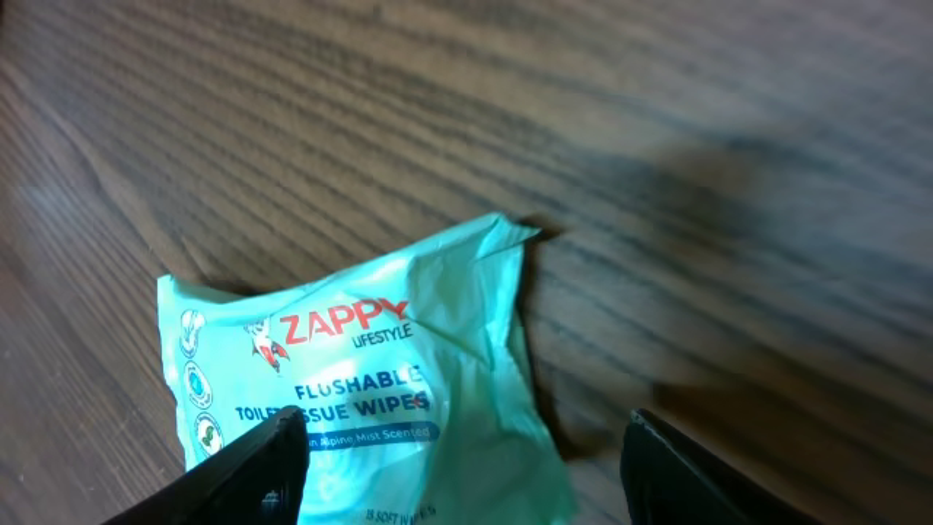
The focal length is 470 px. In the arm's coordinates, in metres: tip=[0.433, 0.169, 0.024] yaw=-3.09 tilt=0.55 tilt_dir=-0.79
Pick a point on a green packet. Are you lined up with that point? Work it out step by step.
Green packet: at (384, 347)
Where the gripper would land: (481, 415)
Offset right in the image ≈ -0.018 m
Offset up in the image ≈ 0.016 m
Image right, in the arm's axes = (cos(yaw), sin(yaw)) = (cos(-3.09), sin(-3.09)) = (-0.999, -0.052)
Image up, in the arm's axes = (-sin(yaw), cos(yaw)) = (0.052, -0.999)
Move = offset right * image right + offset up * image up = -0.018 * (-0.999, -0.052) + 0.016 * (0.052, -0.999) = (0.019, -0.015) m
Target = tip + move = (0.433, 0.169) + (0.019, -0.015) = (0.452, 0.154) m
Distance to move = sqrt(0.019^2 + (-0.015)^2) = 0.024 m
Lined up (within 0.02 m)? 0.024 >= 0.02, so no
